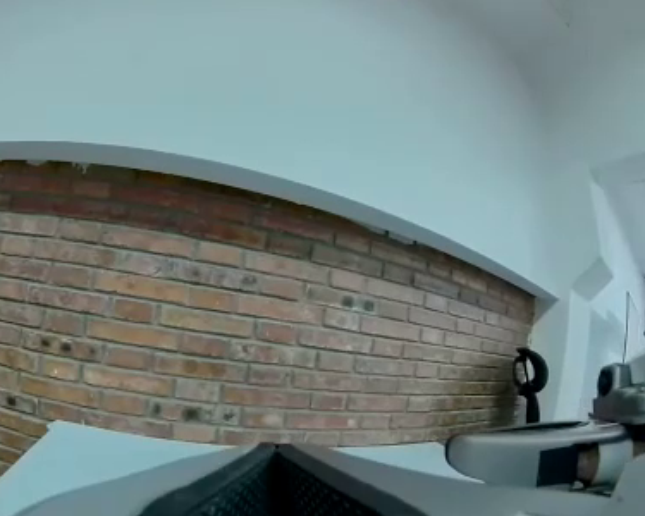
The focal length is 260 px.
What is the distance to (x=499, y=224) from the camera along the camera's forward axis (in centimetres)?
89.7

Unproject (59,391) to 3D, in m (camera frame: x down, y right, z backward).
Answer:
(0.287, -0.619, -0.362)

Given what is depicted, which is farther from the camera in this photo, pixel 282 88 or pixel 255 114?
pixel 282 88

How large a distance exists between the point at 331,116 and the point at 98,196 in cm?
61.0

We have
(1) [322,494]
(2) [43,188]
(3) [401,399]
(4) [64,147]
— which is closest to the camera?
(1) [322,494]

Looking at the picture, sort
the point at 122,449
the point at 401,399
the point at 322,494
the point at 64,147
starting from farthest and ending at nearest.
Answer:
1. the point at 401,399
2. the point at 64,147
3. the point at 122,449
4. the point at 322,494

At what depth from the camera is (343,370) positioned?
685 millimetres

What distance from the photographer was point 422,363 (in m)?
0.810

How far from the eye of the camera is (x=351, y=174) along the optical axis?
0.644 m

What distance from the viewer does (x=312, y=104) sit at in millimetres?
640

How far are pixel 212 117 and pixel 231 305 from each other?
17.12 inches

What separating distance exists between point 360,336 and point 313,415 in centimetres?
26.1

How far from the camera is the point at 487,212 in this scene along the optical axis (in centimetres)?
87.1

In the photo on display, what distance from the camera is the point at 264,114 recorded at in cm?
57.9

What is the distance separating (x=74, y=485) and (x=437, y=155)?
1192 mm

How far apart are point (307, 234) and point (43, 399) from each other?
0.818 metres

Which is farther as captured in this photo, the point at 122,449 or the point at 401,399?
the point at 401,399

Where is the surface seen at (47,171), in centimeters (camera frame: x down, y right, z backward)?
(-28.0, -68.6, -45.5)

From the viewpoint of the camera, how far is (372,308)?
2.493 feet

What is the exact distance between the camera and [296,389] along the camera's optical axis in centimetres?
61.8

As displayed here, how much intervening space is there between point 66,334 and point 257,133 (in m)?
0.649

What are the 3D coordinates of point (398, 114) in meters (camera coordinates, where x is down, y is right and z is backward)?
(-0.427, 0.230, -0.762)

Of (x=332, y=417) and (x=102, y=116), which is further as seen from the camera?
(x=332, y=417)
